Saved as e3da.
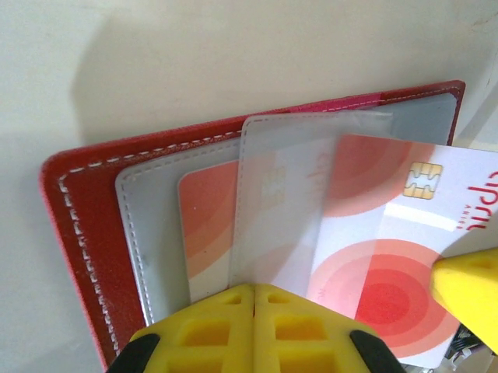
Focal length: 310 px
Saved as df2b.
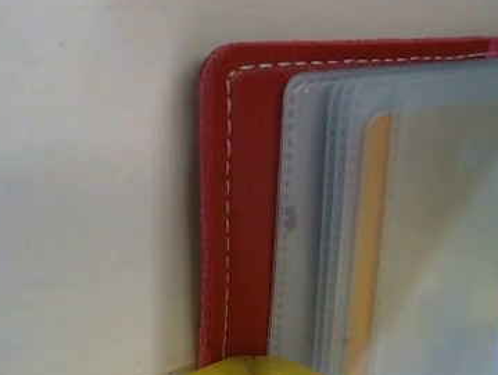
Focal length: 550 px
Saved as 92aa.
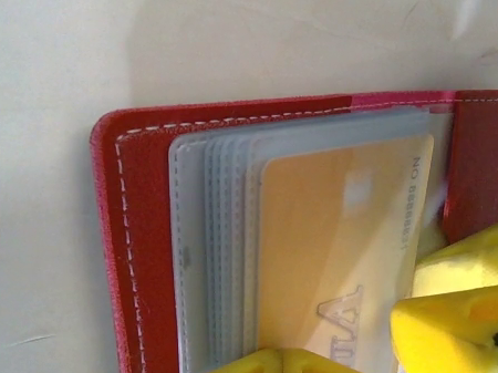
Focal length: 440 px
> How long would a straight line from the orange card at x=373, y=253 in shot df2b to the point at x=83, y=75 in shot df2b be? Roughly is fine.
~0.06 meters
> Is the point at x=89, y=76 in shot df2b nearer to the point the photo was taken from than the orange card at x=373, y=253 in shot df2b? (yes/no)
yes
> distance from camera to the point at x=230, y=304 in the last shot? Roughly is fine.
~0.08 meters
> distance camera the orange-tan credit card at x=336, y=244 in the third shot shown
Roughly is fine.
~0.09 meters
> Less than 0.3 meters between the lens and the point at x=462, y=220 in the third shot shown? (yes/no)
yes
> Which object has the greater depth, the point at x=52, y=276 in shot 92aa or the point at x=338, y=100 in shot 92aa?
the point at x=338, y=100 in shot 92aa
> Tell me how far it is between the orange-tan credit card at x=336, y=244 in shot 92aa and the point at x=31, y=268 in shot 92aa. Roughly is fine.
~0.06 meters
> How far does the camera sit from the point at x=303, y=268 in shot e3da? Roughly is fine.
~0.10 meters
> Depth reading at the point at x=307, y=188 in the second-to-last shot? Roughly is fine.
~0.08 meters
